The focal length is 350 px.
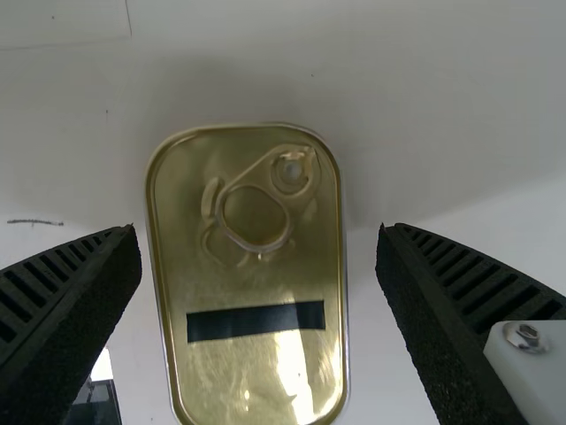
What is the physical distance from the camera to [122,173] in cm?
14.4

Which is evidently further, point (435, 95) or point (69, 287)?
point (435, 95)

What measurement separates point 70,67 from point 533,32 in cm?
18.7

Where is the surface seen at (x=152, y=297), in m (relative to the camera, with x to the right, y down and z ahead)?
(-0.059, 0.038, 0.155)

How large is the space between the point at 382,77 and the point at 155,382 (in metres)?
0.170

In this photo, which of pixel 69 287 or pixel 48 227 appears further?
pixel 48 227

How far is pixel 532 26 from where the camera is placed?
0.140 meters

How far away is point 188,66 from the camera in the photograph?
13.7 centimetres

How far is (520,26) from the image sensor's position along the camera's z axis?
14.0 cm

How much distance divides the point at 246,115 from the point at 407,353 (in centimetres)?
13.1

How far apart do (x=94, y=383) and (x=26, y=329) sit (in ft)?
0.380

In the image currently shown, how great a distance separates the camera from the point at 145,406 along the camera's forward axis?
0.164 metres

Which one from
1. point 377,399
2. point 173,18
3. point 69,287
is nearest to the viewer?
point 69,287

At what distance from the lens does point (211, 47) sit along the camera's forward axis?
13.7 cm

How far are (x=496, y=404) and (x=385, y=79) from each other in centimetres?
12.2

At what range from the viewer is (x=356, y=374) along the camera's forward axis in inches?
6.49

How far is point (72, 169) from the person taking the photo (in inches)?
5.61

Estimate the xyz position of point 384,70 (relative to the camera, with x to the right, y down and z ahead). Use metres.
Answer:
(0.041, -0.058, 0.141)

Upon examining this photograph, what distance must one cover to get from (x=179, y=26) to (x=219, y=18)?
0.016 meters

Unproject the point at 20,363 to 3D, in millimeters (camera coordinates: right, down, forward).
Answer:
(-47, 27, 61)

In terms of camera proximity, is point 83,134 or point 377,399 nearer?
point 83,134

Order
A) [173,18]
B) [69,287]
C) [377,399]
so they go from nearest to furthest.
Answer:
[69,287] → [173,18] → [377,399]

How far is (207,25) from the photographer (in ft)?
0.443
